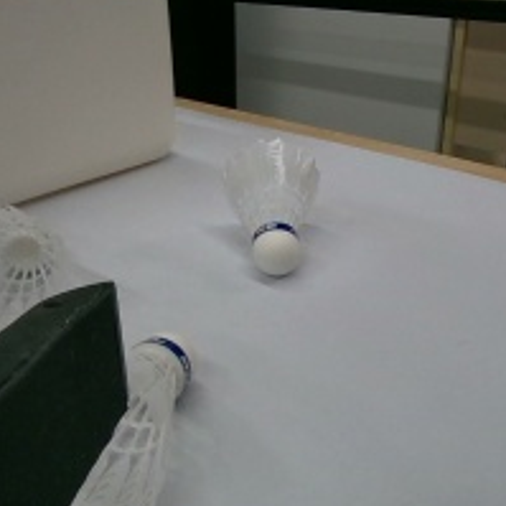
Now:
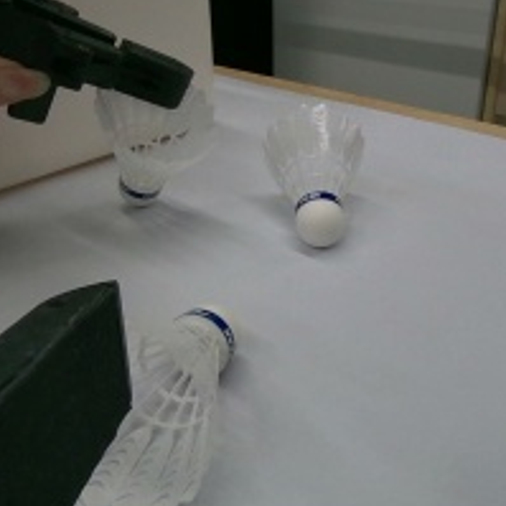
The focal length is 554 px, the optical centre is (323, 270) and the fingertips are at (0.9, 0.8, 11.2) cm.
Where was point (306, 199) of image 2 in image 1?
[263, 230]
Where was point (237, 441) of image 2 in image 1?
[194, 464]
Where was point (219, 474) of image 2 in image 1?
[175, 496]
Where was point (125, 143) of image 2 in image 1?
[86, 175]
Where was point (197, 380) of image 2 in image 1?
[153, 406]
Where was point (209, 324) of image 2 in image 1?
[166, 351]
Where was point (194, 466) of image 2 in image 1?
[149, 489]
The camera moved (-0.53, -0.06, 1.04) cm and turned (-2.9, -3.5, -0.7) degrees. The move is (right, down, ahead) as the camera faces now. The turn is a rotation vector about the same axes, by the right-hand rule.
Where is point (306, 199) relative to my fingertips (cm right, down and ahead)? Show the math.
Same point in image 1: (263, 230)
Lens distortion: small
With the camera's turn undone = (263, 230) rotated by (2.9, 3.5, 0.7) degrees = (298, 201)
Disparity in x = 298 - 306 = -8 px, too small to triangulate
Estimated depth ~ 29.1 cm
Right of the camera = (x - centre x) * depth / focal length = (306 - 323) * 29.1 / 554 = -0.9 cm
Down from the camera = (y - centre y) * depth / focal length = (199 - 270) * 29.1 / 554 = -3.7 cm
Offset = (right, down, depth) - fingertips = (-0.9, -3.7, 29.1) - (0.9, 0.8, 11.2) = (-1.8, -4.5, 17.9) cm
Between the fingers? no
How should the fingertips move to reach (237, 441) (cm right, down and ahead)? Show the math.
Same point in image 1: (194, 464)
Lens distortion: small
With the camera's turn undone = (194, 464) rotated by (2.9, 3.5, 0.7) degrees = (229, 430)
Disparity in y = 430 - 441 = -11 px
Pixels from centre = 430 - 270 = 160 px
Depth = (focal length * move down - pixels from centre * move ahead) / disparity = (554 * (-0.06) - 160 * 1.04) / (-11) = (-33.24 - 166.4) / (-11) = -199.64 / (-11) = 18.1 cm
Right of the camera = (x - centre x) * depth / focal length = (237 - 323) * 18.1 / 554 = -2.8 cm
Down from the camera = (y - centre y) * depth / focal length = (441 - 270) * 18.1 / 554 = 5.6 cm
Offset = (right, down, depth) - fingertips = (-2.8, 5.6, 18.1) - (0.9, 0.8, 11.2) = (-3.7, 4.8, 6.9) cm
Between the fingers? no
